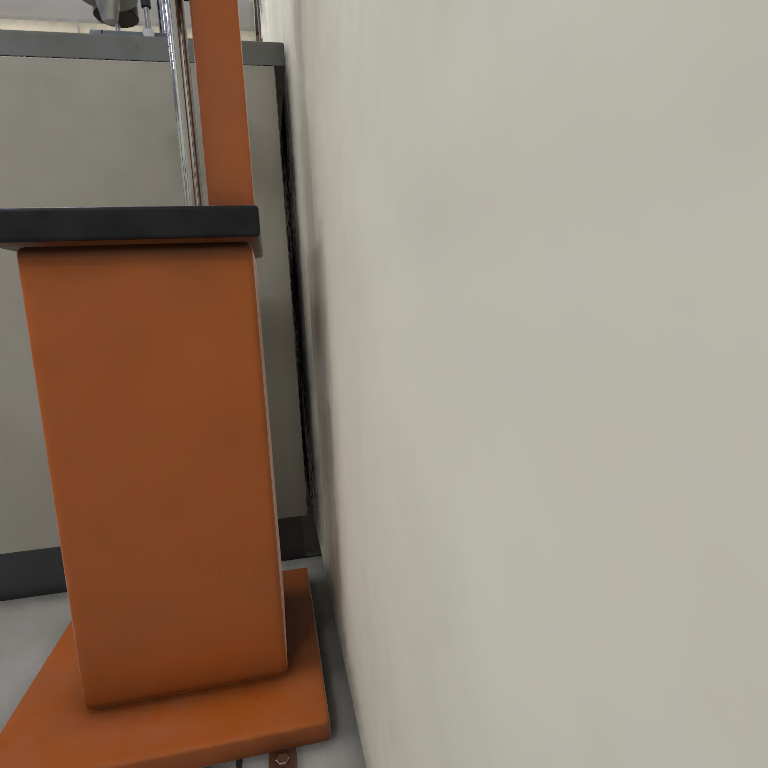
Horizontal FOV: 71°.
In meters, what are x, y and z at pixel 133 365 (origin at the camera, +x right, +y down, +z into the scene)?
(-0.254, -0.019, 0.540)

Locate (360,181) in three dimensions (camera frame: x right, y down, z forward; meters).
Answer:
(-0.014, -0.117, 0.309)

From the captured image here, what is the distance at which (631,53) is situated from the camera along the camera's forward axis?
8.1 centimetres

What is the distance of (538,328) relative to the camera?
4.59 inches

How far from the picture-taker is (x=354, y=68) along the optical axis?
11.79 inches

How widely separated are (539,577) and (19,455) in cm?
94.4

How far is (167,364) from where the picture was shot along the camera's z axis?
54.7cm

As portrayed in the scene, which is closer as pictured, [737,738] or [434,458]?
[737,738]

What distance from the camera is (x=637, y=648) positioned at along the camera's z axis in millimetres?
91

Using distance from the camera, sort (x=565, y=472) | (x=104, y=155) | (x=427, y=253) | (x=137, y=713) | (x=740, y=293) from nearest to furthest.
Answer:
(x=740, y=293) < (x=565, y=472) < (x=427, y=253) < (x=137, y=713) < (x=104, y=155)

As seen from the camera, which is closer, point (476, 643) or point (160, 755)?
point (476, 643)

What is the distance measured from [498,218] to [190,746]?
23.86 inches

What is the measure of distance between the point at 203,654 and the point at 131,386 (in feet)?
1.019

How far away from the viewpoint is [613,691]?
0.326 ft

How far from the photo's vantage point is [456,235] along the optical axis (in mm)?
162

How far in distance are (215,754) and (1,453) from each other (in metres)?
0.588

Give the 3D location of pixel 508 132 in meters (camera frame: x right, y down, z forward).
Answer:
(0.029, -0.058, 0.123)

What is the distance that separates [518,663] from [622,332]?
0.322 ft

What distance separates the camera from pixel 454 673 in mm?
201

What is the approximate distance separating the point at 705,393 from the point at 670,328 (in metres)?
0.011

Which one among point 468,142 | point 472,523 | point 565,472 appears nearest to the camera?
point 565,472

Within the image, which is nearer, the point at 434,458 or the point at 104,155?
the point at 434,458

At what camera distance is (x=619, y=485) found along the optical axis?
0.093m
